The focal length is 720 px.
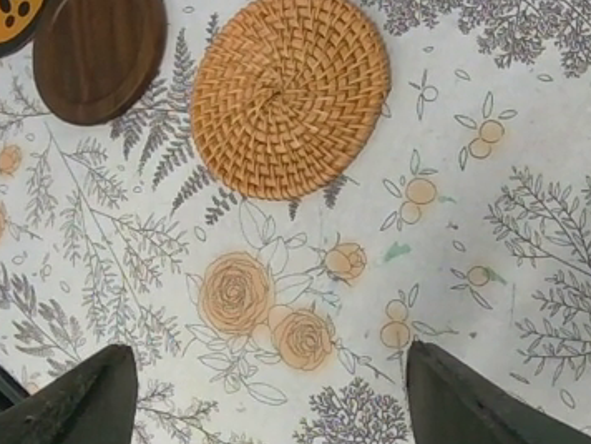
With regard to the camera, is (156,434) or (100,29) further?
(100,29)

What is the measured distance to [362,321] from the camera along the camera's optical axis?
30.8cm

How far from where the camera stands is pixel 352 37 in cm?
32.4

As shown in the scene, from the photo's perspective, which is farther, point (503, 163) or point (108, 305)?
point (108, 305)

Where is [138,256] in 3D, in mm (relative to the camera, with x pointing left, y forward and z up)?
(80, 364, -18)

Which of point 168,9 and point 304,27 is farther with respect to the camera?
point 168,9

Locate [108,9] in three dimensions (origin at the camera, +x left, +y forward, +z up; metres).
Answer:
(0.100, 0.388, 0.113)

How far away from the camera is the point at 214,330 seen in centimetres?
33.9

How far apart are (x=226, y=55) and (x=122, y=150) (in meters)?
0.077

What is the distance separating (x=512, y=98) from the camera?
11.57 inches

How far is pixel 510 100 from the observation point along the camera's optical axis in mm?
294

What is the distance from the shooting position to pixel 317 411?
1.019 ft

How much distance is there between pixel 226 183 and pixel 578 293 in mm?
163

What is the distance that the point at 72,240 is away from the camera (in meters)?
0.386

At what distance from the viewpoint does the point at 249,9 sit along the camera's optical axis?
35.0 centimetres

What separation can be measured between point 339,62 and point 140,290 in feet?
0.487

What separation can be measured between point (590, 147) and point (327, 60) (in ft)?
0.385

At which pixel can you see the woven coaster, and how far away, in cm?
(289, 69), 33.5 cm
